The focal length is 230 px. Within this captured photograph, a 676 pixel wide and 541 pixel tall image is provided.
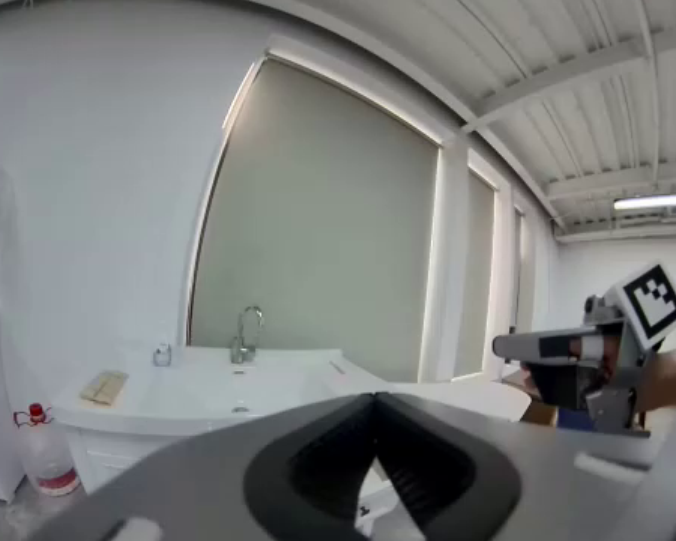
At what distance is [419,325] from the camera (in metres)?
1.614

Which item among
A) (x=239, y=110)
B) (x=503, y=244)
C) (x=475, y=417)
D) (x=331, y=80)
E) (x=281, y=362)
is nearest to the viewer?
(x=475, y=417)

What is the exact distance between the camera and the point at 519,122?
1564 mm

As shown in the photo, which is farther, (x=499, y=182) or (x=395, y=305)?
(x=499, y=182)

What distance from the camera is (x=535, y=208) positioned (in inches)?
98.04

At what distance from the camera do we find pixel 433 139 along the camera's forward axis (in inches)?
68.57

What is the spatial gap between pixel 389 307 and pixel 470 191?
5.048 ft

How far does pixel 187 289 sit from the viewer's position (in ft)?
3.083

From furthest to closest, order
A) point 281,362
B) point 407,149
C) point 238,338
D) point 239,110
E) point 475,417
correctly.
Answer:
point 407,149 → point 239,110 → point 281,362 → point 238,338 → point 475,417

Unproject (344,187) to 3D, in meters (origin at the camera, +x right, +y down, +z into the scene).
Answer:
(0.035, -0.517, 1.367)

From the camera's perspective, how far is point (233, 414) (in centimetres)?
70.4

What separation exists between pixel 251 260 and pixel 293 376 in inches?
23.13

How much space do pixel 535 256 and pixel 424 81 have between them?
8.395ft

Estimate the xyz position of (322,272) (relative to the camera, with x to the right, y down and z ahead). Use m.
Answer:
(-0.089, 0.012, 1.275)

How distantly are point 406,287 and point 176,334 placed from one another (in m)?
1.376

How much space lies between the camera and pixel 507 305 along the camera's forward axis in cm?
199.5

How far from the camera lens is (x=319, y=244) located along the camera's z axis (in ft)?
4.191

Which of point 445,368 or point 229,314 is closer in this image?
point 229,314

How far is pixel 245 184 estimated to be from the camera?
3.646ft

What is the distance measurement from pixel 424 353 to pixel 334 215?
1218 mm

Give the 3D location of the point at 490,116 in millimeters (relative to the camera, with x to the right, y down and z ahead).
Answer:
(1211, -1314, 1437)

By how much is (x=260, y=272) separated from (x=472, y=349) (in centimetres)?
206.1

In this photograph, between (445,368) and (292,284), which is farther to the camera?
(445,368)
